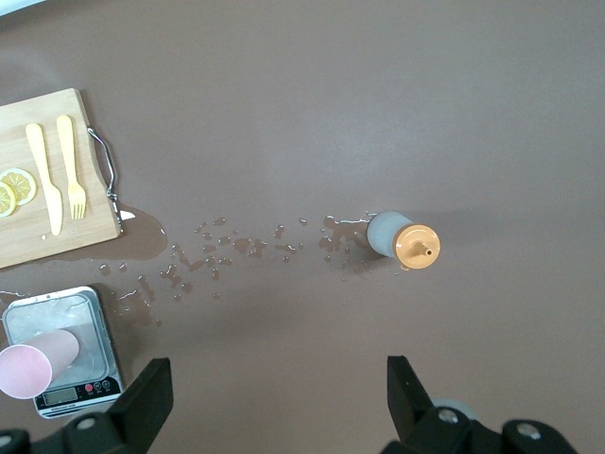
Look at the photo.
Question: Find the real distance, not the image one, between pixel (390, 334) and pixel (168, 427). Give it in centimeters. Reply in plain English.
Answer: Pixel (390, 334) and pixel (168, 427) sit about 41.4 cm from each other.

Question: For this image, determine the depth of pixel (390, 334). Give it in centimeters. Reply in plain English.
Answer: Looking through the camera, pixel (390, 334) is about 60.9 cm away.

Question: Which is the far one, pixel (132, 385) or pixel (500, 400)? Reply in plain English.
Answer: Between pixel (132, 385) and pixel (500, 400), the one lying at greater depth is pixel (500, 400).

